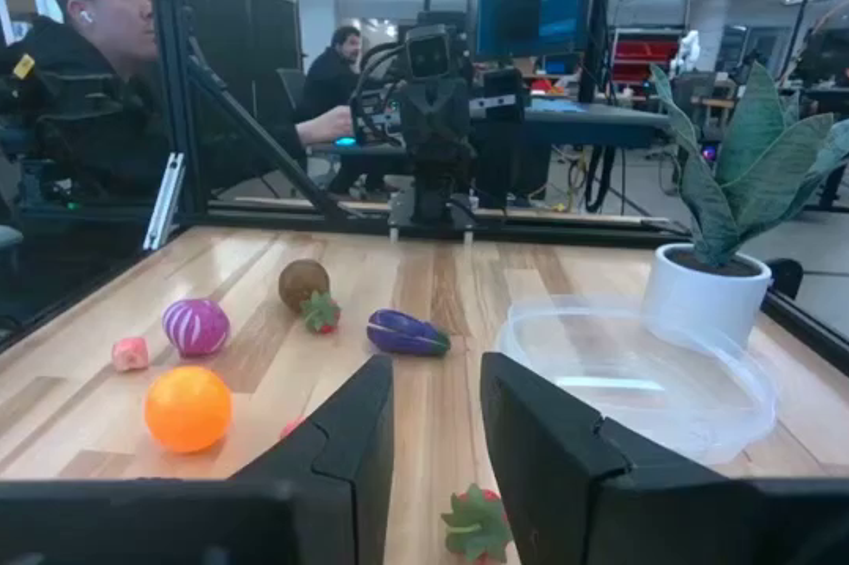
Q: Would the NumPy slice img[:, img.shape[1] // 2:] include the magenta white-striped ball?
A: no
Q: From the camera's view, is it untrue that the purple eggplant is not to the right of the magenta white-striped ball?
A: yes
